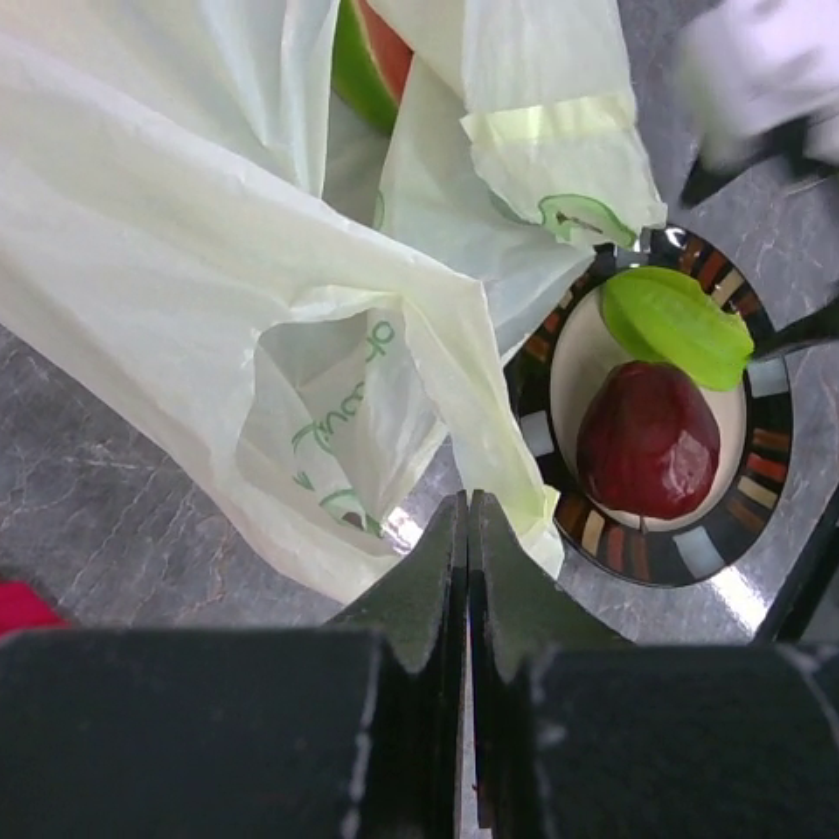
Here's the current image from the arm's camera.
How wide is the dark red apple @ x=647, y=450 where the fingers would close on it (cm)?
7.2 cm.
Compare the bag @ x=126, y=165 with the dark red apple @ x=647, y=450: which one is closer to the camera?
The bag.
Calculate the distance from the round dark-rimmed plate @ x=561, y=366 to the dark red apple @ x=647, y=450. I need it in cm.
7.7 cm.
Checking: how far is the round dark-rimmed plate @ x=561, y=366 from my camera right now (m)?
0.395 m.
